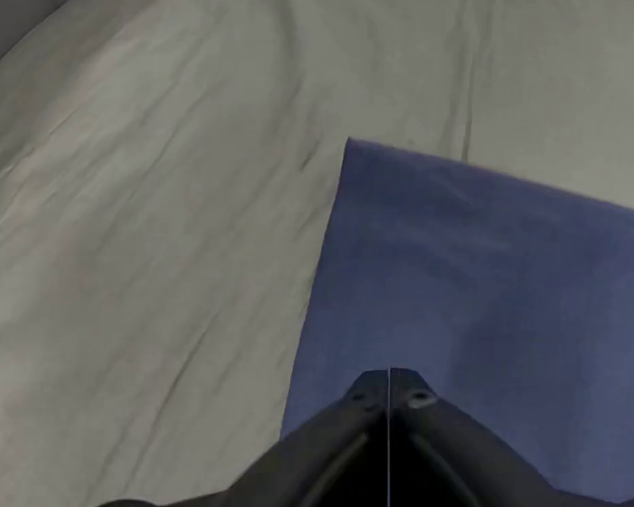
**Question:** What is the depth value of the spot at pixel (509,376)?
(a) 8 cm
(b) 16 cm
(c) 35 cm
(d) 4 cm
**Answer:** b

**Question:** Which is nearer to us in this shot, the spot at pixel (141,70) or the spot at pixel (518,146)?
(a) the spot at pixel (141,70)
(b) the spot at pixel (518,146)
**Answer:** b

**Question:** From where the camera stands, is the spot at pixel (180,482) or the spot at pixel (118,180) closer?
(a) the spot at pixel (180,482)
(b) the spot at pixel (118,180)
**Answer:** a

